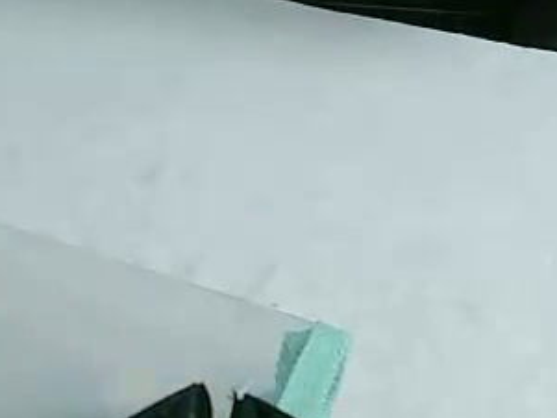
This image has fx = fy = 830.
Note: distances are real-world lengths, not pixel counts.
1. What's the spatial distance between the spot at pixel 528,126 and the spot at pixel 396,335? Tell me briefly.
roughly 15.5 centimeters
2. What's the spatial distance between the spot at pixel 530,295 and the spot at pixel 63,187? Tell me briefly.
roughly 17.4 centimeters
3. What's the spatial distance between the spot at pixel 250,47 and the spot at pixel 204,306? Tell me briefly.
roughly 16.8 centimeters
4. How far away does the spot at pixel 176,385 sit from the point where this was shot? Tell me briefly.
Somewhere near 24.7 centimeters.
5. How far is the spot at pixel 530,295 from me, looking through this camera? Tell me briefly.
Roughly 30.3 centimeters from the viewpoint.
